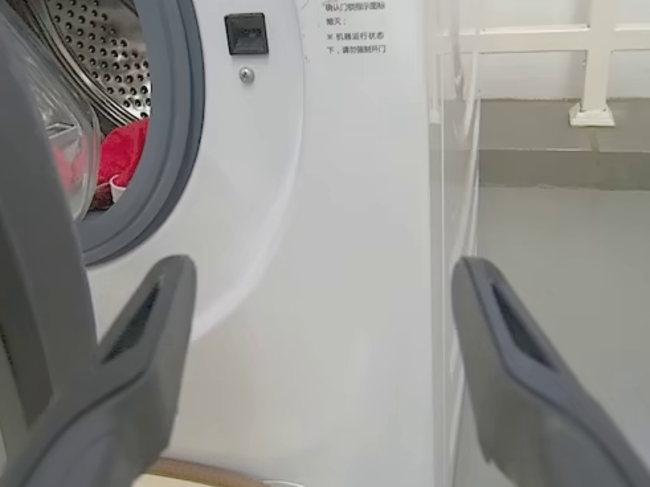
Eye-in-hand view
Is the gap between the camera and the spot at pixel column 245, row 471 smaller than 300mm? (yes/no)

no

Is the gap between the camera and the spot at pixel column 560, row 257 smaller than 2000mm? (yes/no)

yes

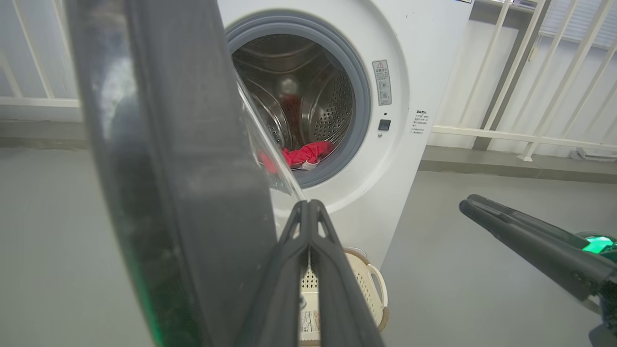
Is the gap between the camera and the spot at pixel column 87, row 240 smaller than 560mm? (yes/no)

no

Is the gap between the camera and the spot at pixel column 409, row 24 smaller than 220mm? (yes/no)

no

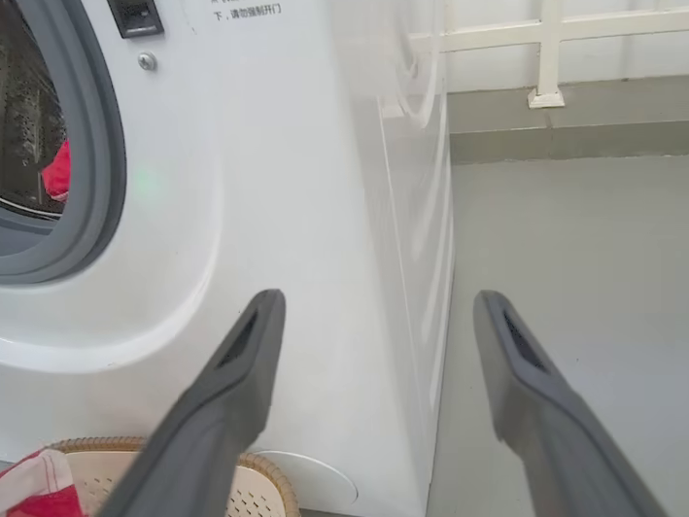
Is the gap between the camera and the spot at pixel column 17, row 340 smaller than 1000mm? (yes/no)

yes

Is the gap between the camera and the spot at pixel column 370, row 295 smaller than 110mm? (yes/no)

no

